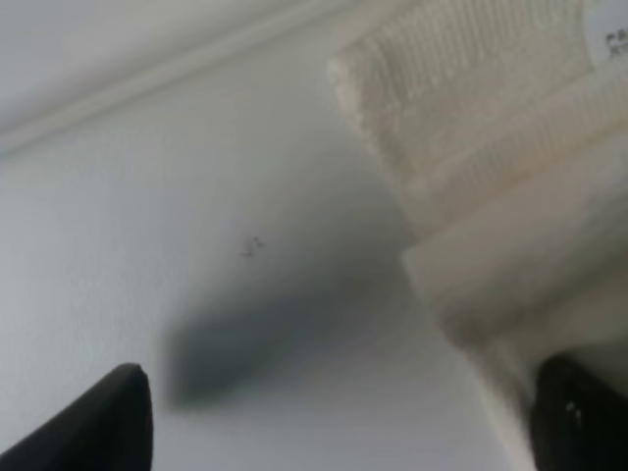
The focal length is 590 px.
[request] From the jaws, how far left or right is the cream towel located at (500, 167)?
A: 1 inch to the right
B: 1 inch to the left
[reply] A
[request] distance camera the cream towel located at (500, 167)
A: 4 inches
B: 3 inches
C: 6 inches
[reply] A
